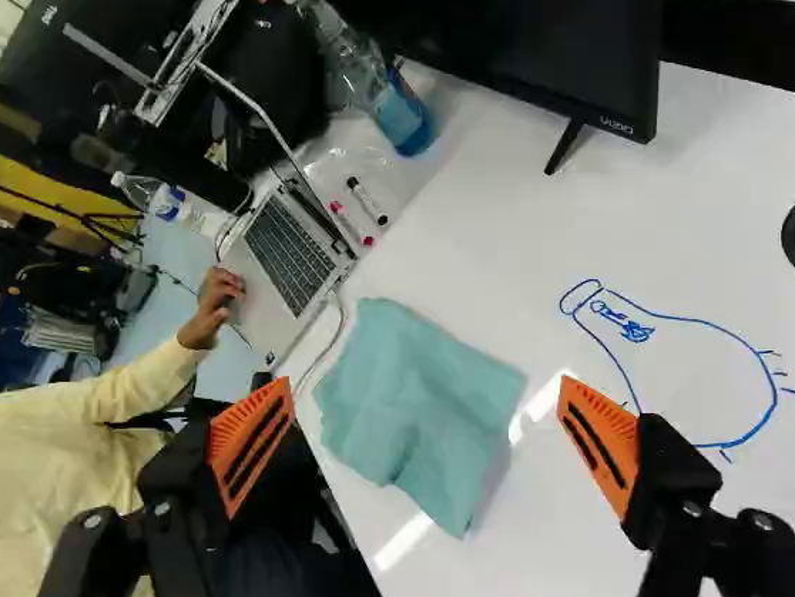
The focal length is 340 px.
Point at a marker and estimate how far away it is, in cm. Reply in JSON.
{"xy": [359, 193], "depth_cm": 52.5}
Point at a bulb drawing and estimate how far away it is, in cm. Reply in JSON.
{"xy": [688, 371], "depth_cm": 26.8}
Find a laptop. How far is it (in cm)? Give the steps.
Pixel: (289, 261)
Edge pixels: (236, 321), (315, 220)
Span in the image = √((315 − 236)² + (321 − 220)²) = 128 px
Real span ≈ 22.6 cm
Distance from the camera = focal length × real span / span in the image = 340 × 22.6 / 128 = 60.0 cm
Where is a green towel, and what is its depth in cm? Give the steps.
Pixel: (416, 406)
Edge pixels: (376, 482), (456, 340)
Span in the image = √((456 − 376)² + (482 − 340)²) = 163 px
Real span ≈ 17.0 cm
Distance from the camera = focal length × real span / span in the image = 340 × 17.0 / 163 = 35.5 cm
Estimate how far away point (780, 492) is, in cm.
22.2
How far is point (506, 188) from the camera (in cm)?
40.4
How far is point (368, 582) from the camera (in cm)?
73.0
